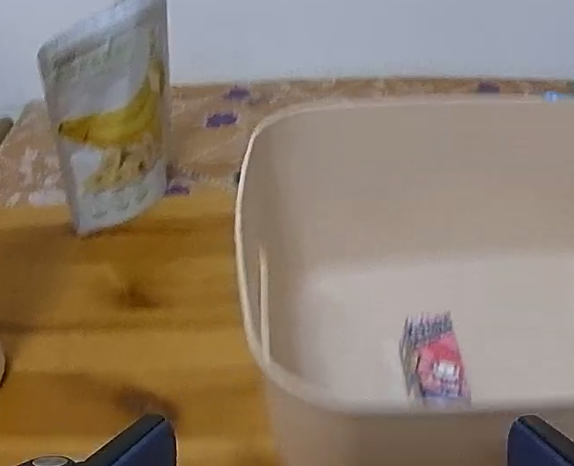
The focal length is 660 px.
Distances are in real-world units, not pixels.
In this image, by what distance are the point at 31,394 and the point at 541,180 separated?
12.95 inches

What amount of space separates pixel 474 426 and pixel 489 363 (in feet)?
0.538

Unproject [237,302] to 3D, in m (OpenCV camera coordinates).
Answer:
(-0.031, 0.043, 0.403)

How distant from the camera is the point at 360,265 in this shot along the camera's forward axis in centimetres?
40.3

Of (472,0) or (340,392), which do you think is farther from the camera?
(472,0)

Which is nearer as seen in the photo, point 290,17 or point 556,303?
point 556,303

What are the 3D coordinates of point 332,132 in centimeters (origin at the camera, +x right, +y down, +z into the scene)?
(2.4, -5.5, 35.3)

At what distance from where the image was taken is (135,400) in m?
0.344

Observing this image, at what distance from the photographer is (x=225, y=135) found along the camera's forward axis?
0.572m

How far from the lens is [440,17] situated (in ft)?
2.047

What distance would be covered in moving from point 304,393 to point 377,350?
0.175 meters

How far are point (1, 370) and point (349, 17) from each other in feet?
1.505

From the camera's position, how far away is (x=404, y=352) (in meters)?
0.348

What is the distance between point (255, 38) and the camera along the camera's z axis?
634 millimetres

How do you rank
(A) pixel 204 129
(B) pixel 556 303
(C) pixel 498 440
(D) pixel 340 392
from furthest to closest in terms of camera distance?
(A) pixel 204 129, (B) pixel 556 303, (D) pixel 340 392, (C) pixel 498 440

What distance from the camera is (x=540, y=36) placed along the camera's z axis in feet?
2.077

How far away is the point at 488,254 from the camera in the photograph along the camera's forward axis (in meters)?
0.405
